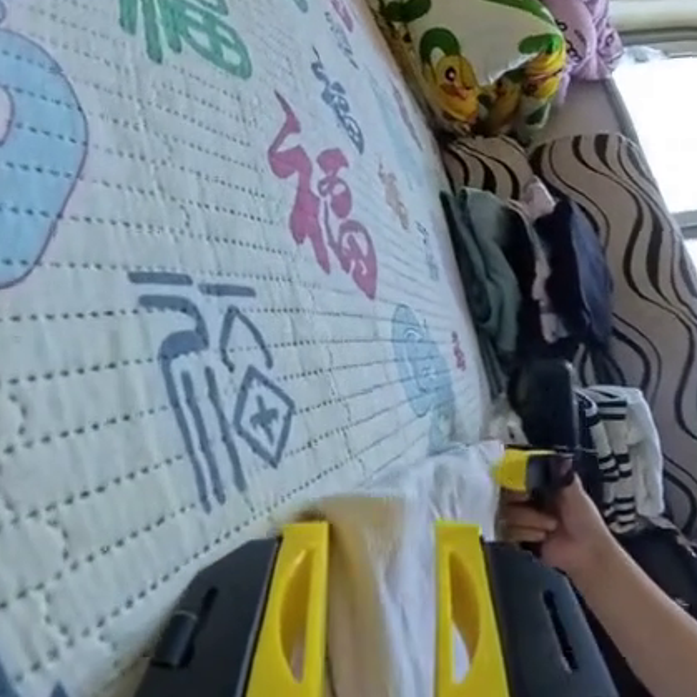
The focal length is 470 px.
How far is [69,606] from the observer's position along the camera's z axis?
8.9 centimetres

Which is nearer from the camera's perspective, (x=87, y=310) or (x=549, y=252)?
(x=87, y=310)

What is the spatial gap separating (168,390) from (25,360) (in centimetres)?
4.9

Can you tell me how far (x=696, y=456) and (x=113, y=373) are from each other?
52.72 inches

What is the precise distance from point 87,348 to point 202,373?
46 millimetres

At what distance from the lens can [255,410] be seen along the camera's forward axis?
18.3 cm

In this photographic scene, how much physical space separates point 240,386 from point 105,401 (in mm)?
62

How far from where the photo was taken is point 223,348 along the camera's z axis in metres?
0.178

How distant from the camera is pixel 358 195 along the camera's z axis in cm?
38.6

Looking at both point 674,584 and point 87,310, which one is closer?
point 87,310

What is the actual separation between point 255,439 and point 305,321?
81 mm

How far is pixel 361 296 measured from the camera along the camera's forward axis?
32.4cm

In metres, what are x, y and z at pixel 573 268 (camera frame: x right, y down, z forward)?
(0.407, -0.169, 0.829)

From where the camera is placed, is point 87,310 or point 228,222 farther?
point 228,222

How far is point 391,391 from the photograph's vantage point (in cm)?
32.7

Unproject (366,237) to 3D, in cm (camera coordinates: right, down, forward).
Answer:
(1.3, -8.8, 37.1)

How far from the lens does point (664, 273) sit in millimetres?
1124

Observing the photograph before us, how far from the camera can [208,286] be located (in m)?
0.182

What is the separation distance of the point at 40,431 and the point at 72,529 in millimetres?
26

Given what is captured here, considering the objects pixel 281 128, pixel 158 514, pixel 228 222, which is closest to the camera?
pixel 158 514

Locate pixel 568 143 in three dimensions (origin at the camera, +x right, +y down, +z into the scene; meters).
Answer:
(0.605, -0.635, 1.260)

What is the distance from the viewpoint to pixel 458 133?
1.310 meters

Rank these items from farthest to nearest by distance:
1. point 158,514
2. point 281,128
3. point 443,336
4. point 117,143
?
point 443,336
point 281,128
point 117,143
point 158,514
